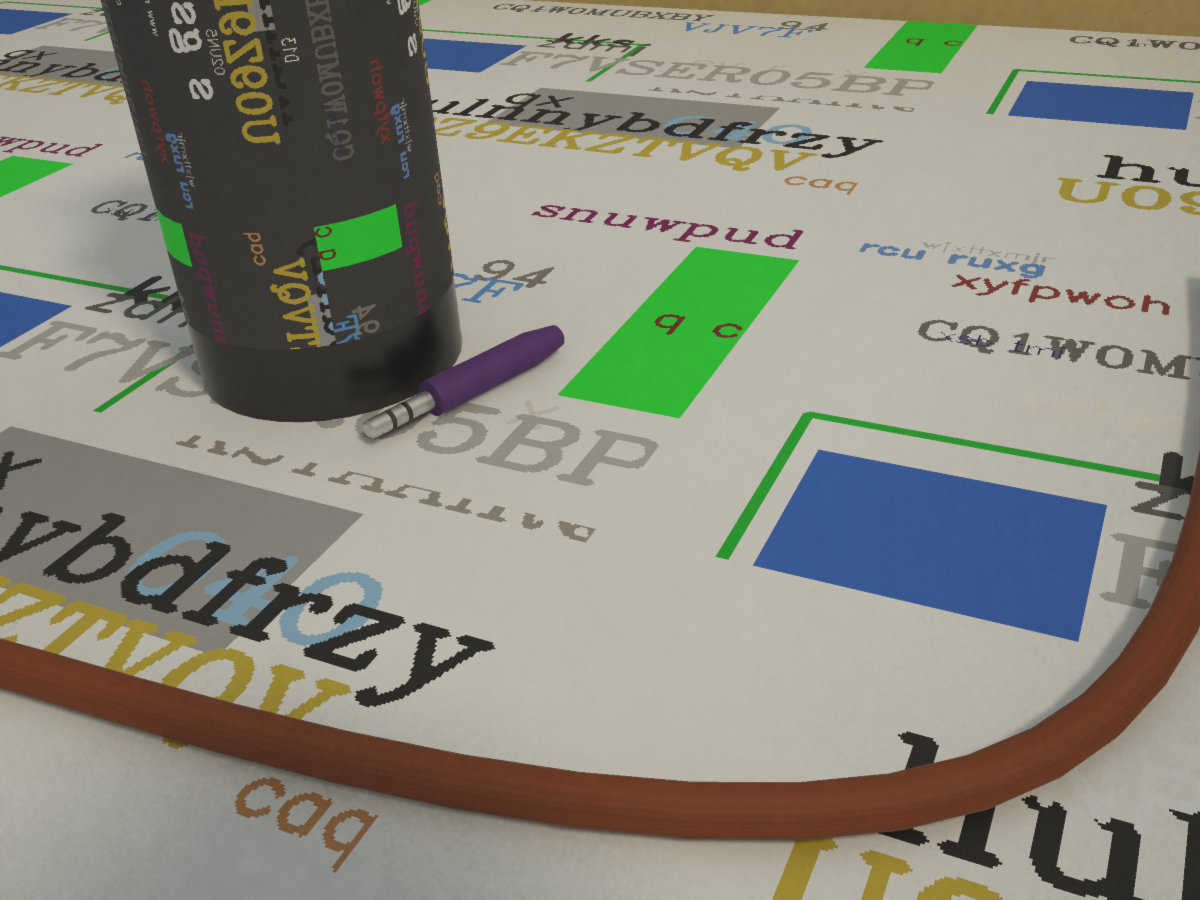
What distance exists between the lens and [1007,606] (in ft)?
0.56

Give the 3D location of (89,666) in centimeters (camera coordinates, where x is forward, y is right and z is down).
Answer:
(16.2, -6.7, 2.8)

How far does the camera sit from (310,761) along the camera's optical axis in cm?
14.8

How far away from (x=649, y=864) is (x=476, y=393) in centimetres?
10.7

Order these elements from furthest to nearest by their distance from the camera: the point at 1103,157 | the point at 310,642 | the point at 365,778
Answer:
the point at 1103,157 → the point at 310,642 → the point at 365,778

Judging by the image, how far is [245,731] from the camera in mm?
151

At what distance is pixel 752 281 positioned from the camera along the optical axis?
10.34 inches

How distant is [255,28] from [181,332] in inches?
3.48

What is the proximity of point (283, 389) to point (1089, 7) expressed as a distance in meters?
0.31

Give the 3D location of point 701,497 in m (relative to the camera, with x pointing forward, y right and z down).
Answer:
(0.197, 0.016, 0.008)

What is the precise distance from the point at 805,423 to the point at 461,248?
0.353 ft

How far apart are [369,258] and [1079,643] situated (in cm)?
12.8

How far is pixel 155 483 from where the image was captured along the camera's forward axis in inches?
8.25

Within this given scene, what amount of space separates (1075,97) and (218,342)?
0.840ft

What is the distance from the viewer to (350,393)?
22.2cm

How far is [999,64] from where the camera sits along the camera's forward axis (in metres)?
0.38

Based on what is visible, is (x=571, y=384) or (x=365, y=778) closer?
(x=365, y=778)

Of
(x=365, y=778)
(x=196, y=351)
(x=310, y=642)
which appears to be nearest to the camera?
(x=365, y=778)

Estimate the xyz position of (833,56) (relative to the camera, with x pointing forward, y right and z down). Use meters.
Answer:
(0.400, 0.076, -0.127)

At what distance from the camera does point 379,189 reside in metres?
0.21

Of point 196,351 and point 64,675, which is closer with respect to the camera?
point 64,675

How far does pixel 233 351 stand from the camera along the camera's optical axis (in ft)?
0.72

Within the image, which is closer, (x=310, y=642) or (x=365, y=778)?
(x=365, y=778)
